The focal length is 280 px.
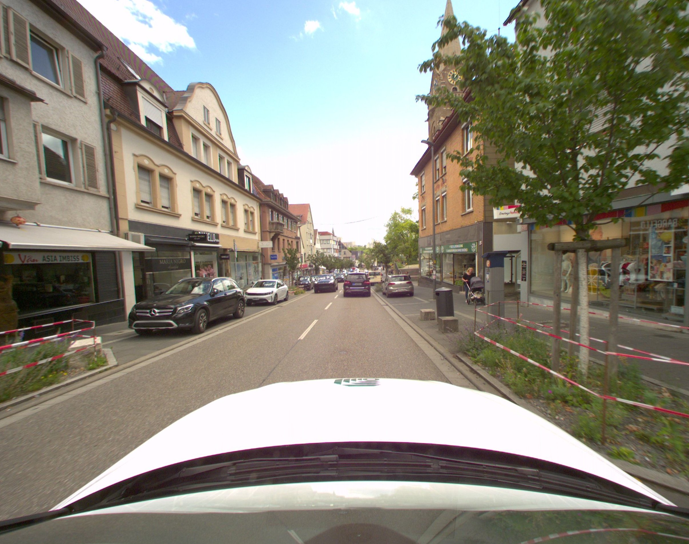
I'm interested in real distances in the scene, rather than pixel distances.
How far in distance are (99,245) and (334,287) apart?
18.6m

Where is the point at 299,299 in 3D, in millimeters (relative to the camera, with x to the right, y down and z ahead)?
(-3177, 1950, 19969)

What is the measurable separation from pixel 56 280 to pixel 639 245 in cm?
1689

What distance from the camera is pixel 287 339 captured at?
6771 mm

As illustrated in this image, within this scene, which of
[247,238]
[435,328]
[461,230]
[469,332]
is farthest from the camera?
[247,238]

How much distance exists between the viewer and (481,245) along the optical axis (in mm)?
13760

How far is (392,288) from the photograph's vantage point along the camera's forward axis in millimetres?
17534

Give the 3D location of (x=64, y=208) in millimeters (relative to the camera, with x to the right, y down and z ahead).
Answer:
(-8811, -1976, 9068)

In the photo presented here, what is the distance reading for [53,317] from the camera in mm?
8476

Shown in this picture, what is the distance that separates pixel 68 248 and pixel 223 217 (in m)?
13.7

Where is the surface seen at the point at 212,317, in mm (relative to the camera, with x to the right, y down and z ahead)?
(-4250, 1454, 9134)

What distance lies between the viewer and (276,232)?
30.7 meters

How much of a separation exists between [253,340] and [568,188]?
684 cm

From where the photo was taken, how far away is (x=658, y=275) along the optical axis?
238 inches

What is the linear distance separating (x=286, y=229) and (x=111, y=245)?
3007 cm

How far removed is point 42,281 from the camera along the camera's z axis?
10.3 m

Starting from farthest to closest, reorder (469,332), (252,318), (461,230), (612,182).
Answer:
1. (461,230)
2. (252,318)
3. (469,332)
4. (612,182)

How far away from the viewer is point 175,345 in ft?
23.0

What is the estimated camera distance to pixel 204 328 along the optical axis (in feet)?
27.9

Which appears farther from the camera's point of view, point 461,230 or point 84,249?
point 461,230

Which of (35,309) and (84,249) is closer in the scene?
(84,249)

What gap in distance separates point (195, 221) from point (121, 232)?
212 inches

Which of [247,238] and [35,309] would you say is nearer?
[35,309]
